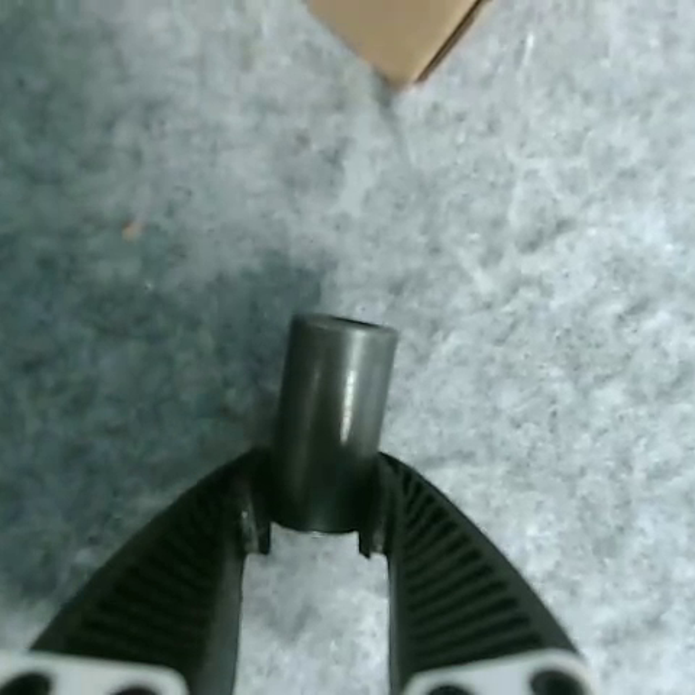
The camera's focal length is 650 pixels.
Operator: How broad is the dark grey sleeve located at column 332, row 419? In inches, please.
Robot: Something like 0.7 in.
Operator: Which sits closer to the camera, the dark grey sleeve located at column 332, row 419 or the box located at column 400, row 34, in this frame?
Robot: It's the dark grey sleeve.
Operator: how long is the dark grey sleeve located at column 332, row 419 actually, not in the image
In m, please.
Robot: Roughly 0.037 m at its longest.
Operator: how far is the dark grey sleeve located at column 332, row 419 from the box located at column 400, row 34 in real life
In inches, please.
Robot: 3.1 in
